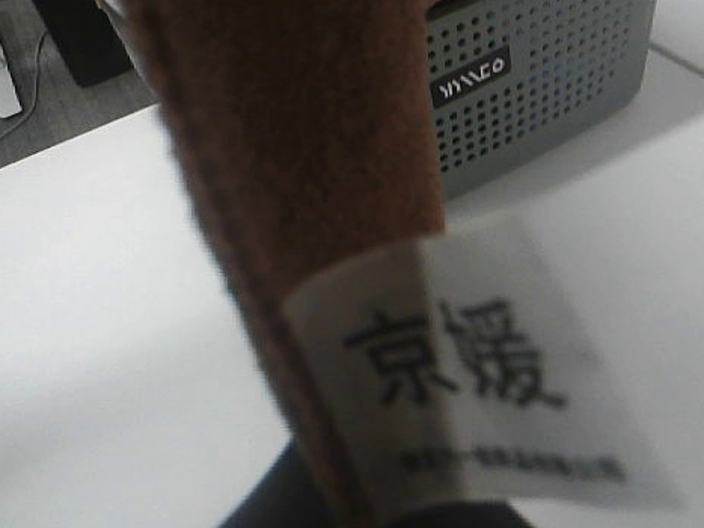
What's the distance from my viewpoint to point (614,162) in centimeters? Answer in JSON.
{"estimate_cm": 47.7}

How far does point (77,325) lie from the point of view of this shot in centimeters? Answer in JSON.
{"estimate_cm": 48.0}

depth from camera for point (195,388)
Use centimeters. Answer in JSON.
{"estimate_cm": 43.3}

